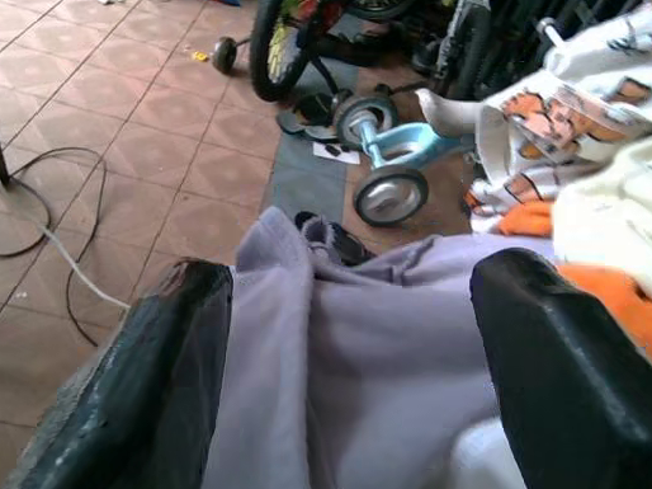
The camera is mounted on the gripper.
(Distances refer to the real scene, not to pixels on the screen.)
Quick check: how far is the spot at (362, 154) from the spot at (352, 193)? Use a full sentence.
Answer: The spot at (362, 154) and the spot at (352, 193) are 0.165 m apart.
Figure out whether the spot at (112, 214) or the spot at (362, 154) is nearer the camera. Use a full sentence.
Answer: The nearer to the camera, of the spot at (362, 154) and the spot at (112, 214), is the spot at (112, 214).
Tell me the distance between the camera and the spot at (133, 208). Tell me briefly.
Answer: The spot at (133, 208) sits 1.114 m from the camera.
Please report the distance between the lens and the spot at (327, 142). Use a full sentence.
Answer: The picture puts the spot at (327, 142) at a depth of 1.412 m.
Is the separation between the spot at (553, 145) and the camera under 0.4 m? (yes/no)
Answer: Yes
